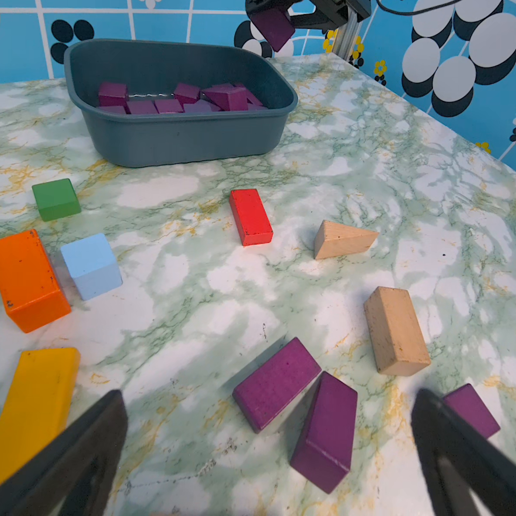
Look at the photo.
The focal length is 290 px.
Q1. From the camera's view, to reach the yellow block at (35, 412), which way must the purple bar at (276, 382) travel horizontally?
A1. left

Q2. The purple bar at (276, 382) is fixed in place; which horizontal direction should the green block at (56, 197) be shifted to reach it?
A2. right

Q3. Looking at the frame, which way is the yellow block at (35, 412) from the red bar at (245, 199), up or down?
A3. down

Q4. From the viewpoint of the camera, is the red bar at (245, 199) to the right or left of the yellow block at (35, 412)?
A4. right

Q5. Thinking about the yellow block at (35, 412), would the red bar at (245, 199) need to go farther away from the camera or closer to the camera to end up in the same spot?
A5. closer

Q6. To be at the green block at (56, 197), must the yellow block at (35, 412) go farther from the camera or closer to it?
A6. farther

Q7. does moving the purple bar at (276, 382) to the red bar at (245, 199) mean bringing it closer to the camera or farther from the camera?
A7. farther

